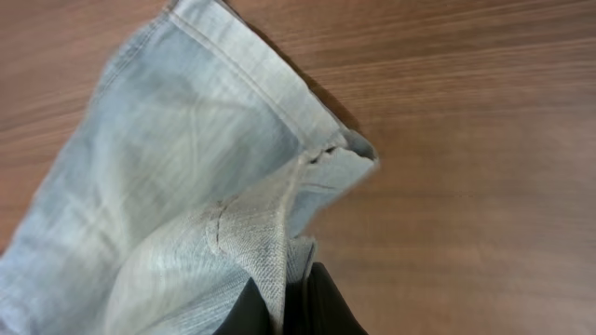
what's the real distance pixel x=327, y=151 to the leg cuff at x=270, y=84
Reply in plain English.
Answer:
Measured point to point, pixel x=327, y=151 and the leg cuff at x=270, y=84 are 6.8 cm apart.
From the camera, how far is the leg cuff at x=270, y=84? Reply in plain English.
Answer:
Measured from the camera, the leg cuff at x=270, y=84 is 23.5 cm away.
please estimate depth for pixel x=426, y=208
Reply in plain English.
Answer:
Pixel x=426, y=208 has a depth from the camera of 22.1 cm.
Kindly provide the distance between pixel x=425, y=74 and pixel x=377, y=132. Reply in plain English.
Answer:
Going straight from pixel x=425, y=74 to pixel x=377, y=132 covers 5.0 cm.
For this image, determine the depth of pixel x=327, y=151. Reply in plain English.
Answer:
The camera depth at pixel x=327, y=151 is 22.7 cm.
